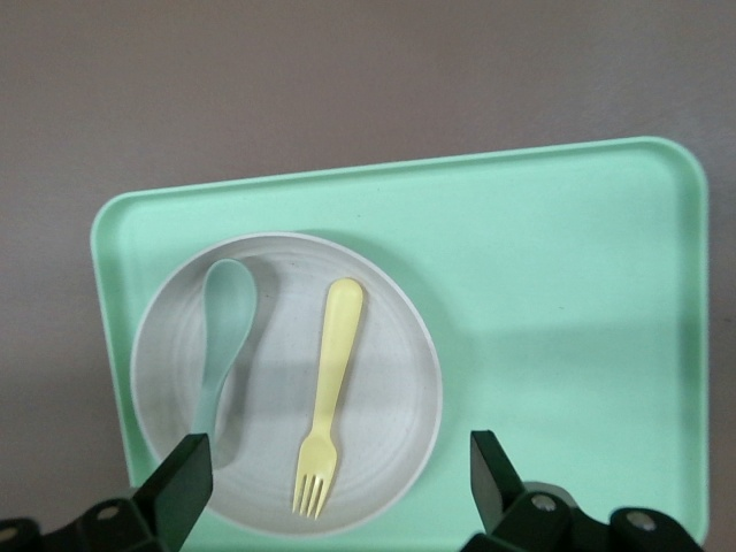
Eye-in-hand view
Across the image, toward the plate seen at (389, 407), which way does the spoon seen at (231, 296) need to go? Left or right?
[A] right
[B] left

A

Relative to the photo, should the tray seen at (550, 265) be pushed down or up so it arrives at the plate seen at (389, 407)?
[A] up
[B] down

B

Which way along the image's horizontal axis does the fork seen at (317, 453) need to go to meet the tray seen at (550, 265)? Pick left or right.
[A] left
[B] right

B

